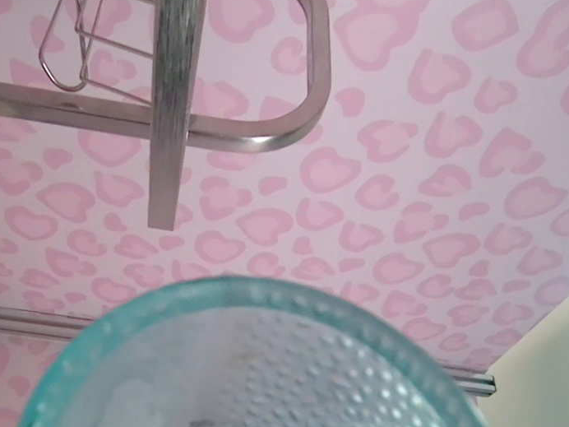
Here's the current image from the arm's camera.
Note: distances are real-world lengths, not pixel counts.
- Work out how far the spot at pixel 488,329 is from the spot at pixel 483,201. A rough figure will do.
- 0.31 m.
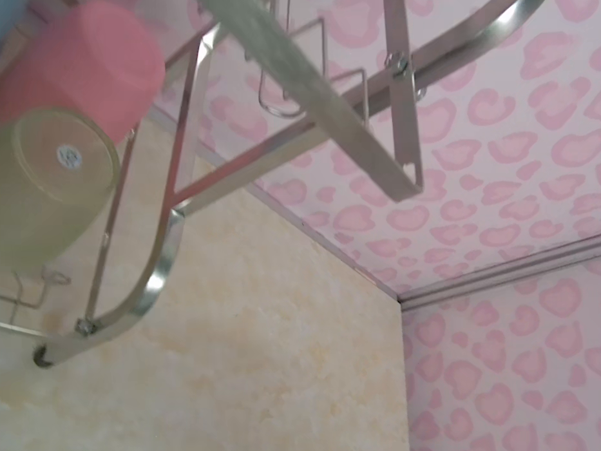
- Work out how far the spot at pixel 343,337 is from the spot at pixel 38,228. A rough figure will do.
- 0.49 m.
